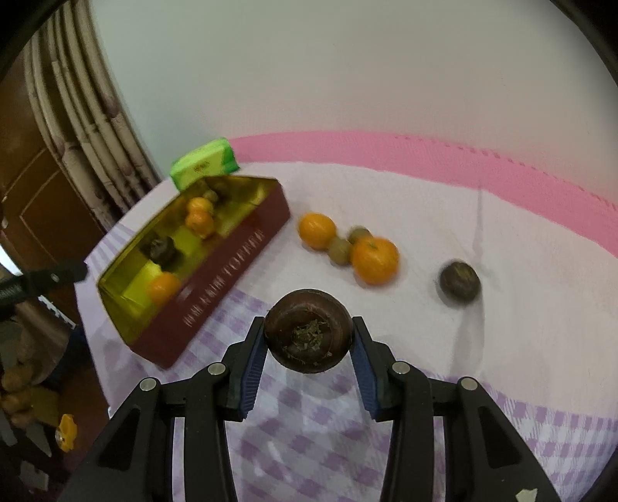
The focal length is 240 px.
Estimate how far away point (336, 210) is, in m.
0.28
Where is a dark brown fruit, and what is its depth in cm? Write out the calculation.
Location: (308, 328)
Edges: (278, 301), (338, 361)
Size in the image = √((338 - 278)² + (361 - 301)²) = 85 px
Real size ≈ 3.9 cm
Depth = focal length × real size / size in the image = 240 × 3.9 / 85 = 11.0 cm
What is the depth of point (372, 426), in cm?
12.5
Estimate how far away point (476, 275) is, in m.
0.16
